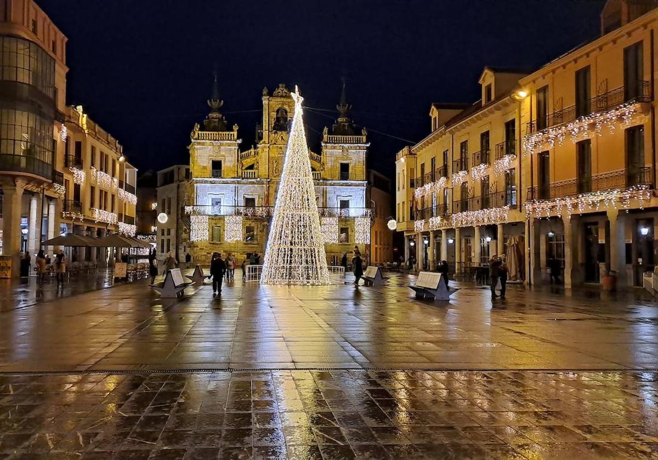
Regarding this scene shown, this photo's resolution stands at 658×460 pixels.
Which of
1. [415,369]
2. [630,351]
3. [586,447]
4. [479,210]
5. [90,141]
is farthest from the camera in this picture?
[90,141]

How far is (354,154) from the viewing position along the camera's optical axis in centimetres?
6631

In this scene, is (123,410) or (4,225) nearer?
(123,410)

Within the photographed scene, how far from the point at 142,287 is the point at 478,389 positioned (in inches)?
828

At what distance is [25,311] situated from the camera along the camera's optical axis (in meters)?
14.8

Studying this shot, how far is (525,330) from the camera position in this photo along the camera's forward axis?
11.9 m

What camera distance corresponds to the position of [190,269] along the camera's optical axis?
5094 centimetres

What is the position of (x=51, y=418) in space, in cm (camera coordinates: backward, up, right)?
(-556, -179, -264)

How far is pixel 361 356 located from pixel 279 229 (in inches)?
659

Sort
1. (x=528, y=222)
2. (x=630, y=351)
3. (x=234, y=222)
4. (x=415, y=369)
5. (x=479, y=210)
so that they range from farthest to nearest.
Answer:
(x=234, y=222), (x=479, y=210), (x=528, y=222), (x=630, y=351), (x=415, y=369)

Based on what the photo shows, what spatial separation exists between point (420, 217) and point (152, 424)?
139 ft

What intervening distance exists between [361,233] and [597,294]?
44696 mm

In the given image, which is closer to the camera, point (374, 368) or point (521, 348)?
point (374, 368)

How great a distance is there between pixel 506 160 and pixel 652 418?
1071 inches

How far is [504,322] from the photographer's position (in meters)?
13.3

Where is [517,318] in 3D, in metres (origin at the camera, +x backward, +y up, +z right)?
(-13.96, -2.12, 4.50)

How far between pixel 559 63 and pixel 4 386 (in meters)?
25.9

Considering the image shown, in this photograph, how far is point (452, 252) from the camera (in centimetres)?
4316

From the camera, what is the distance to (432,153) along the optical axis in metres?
44.5

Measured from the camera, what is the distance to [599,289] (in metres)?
24.0

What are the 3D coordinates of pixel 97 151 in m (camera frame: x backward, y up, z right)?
(-46.53, 6.25, -18.37)

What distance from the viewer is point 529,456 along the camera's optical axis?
4648 millimetres

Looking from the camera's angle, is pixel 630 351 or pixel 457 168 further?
pixel 457 168
